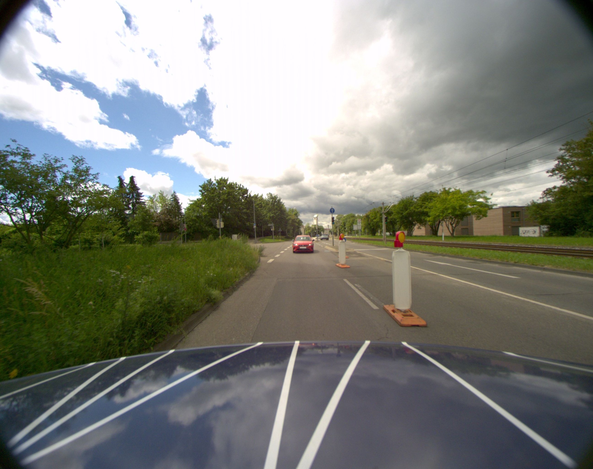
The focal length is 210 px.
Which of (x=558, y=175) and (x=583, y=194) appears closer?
(x=583, y=194)

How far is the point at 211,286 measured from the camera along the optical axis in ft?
16.5

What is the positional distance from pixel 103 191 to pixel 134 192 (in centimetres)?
4238

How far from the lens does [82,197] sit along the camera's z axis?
6.29 metres

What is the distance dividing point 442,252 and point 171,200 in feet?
134

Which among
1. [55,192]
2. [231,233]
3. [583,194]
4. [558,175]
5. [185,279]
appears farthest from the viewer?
[231,233]

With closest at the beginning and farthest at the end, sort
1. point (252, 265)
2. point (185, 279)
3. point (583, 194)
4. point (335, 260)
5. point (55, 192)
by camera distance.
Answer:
point (185, 279), point (55, 192), point (252, 265), point (335, 260), point (583, 194)

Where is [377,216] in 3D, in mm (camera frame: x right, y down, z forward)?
(23208, -5901, 60211)

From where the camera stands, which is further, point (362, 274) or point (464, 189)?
point (464, 189)

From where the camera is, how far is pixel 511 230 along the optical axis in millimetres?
40348

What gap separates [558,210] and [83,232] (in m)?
54.2

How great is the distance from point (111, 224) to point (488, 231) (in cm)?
6320

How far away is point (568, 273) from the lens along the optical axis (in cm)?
687

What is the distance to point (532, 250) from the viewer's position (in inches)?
600

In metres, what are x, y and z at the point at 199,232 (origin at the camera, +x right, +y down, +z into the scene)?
(-17.64, -0.85, 37.29)

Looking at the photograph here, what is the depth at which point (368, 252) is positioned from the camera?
55.0 feet

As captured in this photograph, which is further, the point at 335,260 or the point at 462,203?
the point at 462,203

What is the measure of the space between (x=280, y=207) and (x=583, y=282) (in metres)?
46.7

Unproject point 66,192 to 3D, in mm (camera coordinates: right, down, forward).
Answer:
(-6397, -1226, 5753)

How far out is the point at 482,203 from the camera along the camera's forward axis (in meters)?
28.4

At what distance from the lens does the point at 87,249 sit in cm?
2627

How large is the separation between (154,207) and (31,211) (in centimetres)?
4647

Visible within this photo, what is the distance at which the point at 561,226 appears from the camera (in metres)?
25.6
